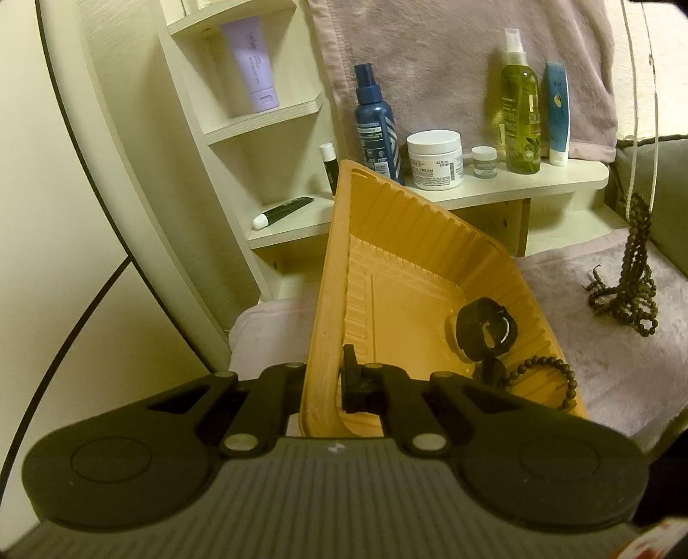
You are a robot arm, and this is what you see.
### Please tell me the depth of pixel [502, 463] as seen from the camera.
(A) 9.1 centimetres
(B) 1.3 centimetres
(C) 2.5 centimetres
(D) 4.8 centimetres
D

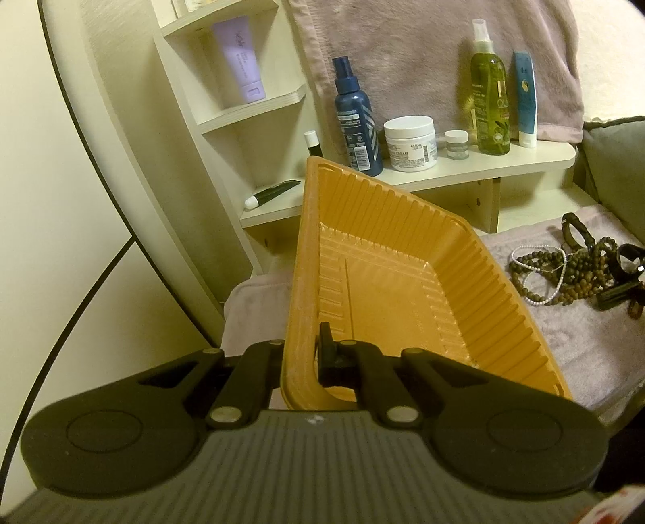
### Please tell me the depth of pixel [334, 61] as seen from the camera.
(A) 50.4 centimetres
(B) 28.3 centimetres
B

